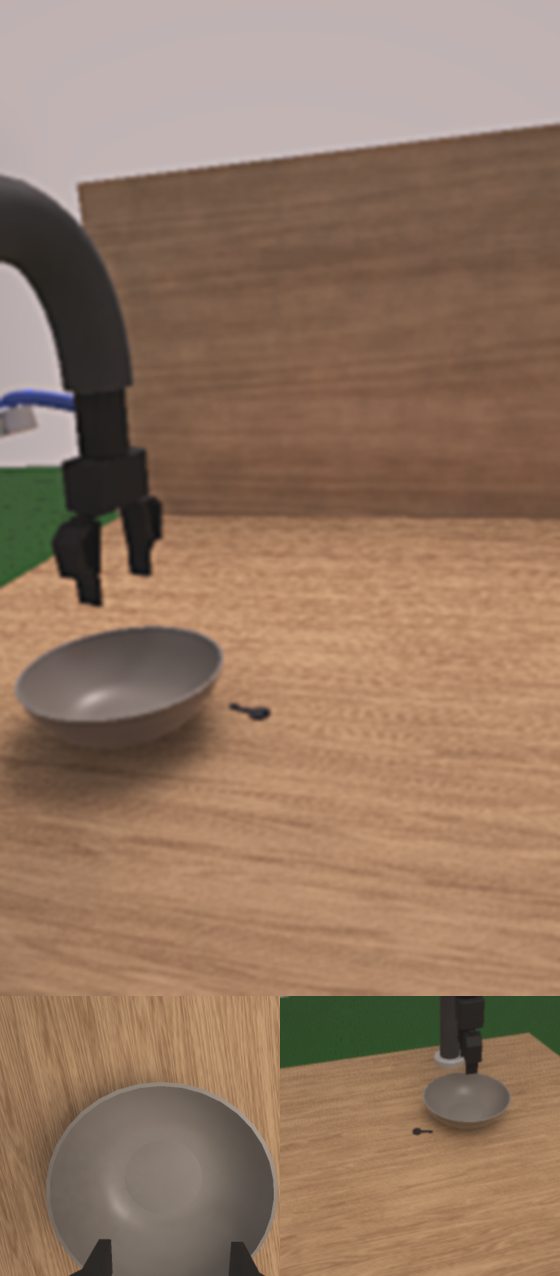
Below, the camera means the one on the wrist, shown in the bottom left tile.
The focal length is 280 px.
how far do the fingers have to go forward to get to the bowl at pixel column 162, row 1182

12.2 cm

